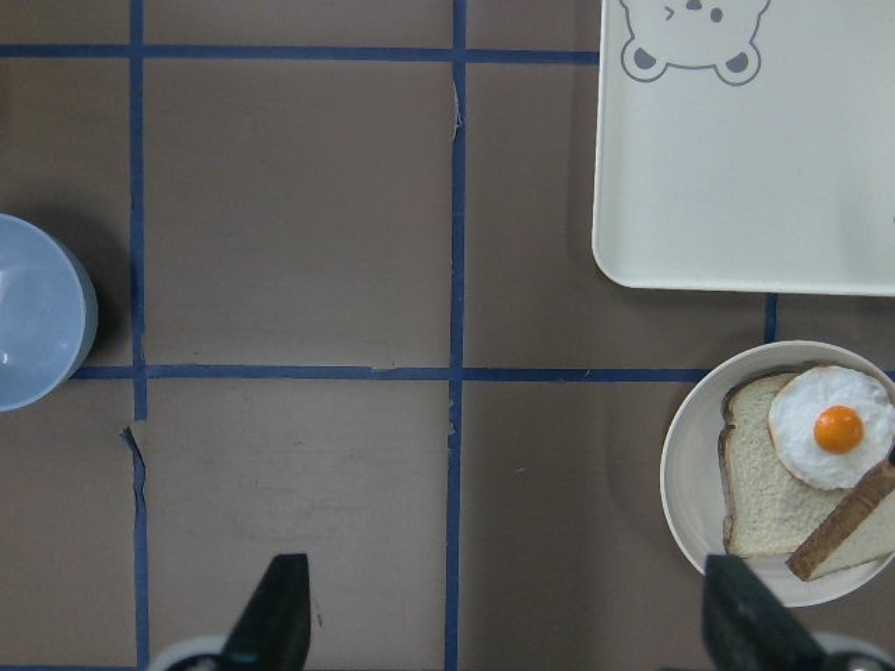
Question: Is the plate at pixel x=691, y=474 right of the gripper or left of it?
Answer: Right

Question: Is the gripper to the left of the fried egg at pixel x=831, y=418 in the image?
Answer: Yes

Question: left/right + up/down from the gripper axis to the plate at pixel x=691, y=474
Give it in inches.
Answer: 6.6 in right and 3.3 in down

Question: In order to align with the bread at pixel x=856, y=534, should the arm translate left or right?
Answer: Right

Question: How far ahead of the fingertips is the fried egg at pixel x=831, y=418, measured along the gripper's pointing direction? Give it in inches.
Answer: 12.2 in

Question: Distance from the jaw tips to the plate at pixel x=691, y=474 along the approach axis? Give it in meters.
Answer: 0.327 m

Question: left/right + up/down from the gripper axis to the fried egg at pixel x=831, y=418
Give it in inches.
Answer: 10.3 in right and 1.4 in down

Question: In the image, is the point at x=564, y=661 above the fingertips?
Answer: No

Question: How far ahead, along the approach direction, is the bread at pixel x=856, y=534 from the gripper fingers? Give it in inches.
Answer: 11.5 in

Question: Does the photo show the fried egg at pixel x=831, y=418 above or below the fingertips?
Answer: Above

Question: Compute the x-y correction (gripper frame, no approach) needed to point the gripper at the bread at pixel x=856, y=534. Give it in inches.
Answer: 10.8 in right and 4.6 in down

